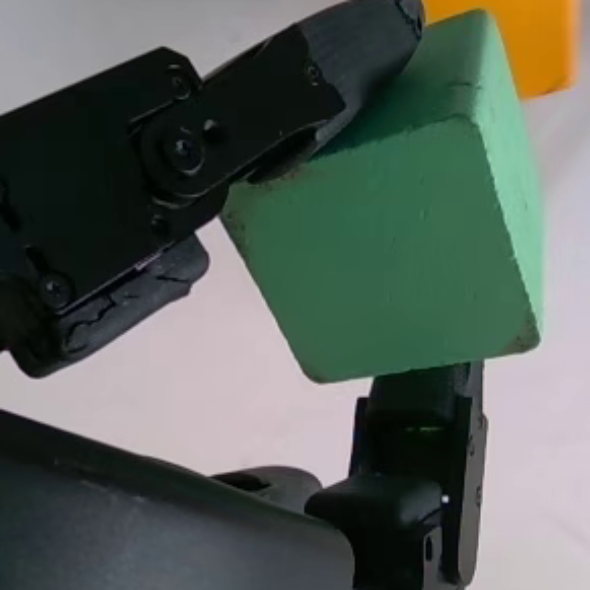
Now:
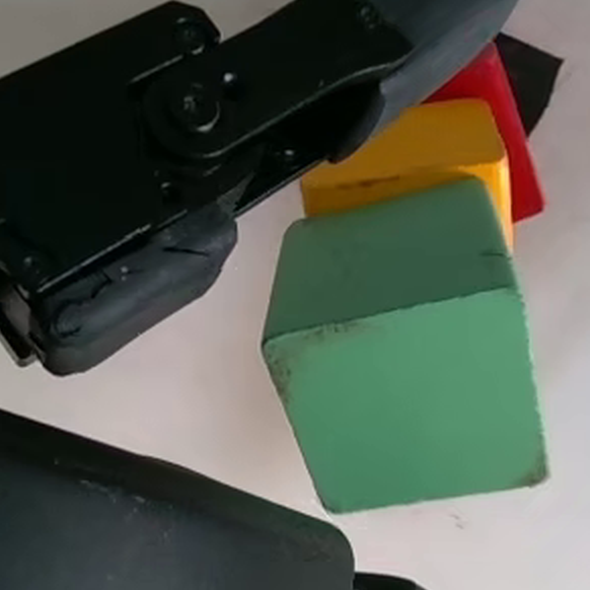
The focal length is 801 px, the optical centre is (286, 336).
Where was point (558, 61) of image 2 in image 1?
out of view
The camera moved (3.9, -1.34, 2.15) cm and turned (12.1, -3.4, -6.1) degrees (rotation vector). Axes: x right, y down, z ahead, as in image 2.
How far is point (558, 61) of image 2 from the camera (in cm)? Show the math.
In image 1: out of view, so can't triangulate
Estimated depth ≈ 24.8 cm
